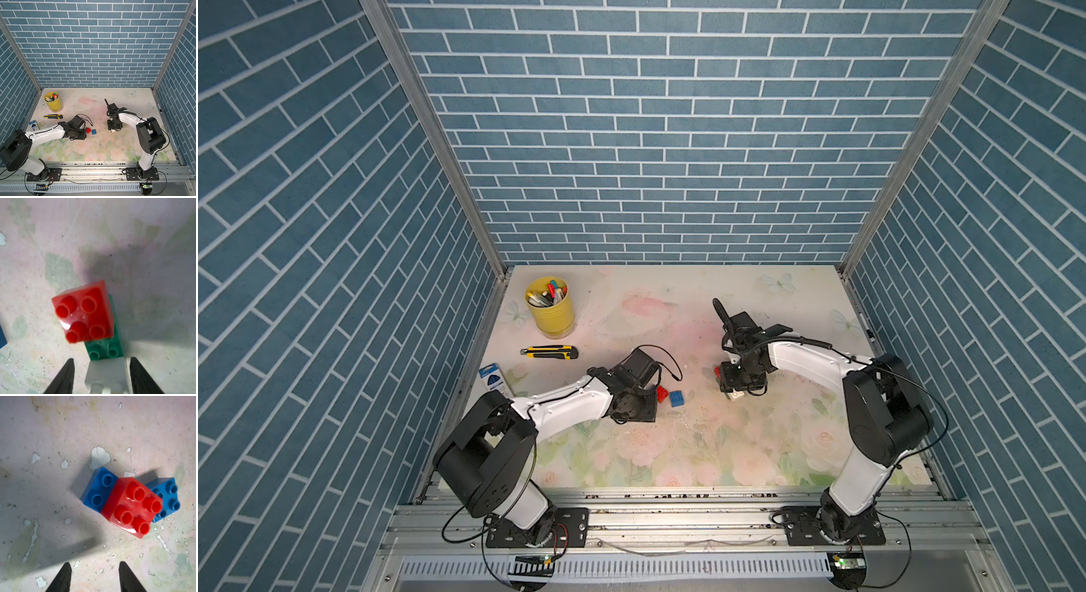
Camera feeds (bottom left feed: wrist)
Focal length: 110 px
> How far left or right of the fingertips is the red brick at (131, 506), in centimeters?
2.5 right
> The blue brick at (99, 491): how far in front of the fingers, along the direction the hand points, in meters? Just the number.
0.017
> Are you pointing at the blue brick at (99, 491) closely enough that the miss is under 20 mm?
no
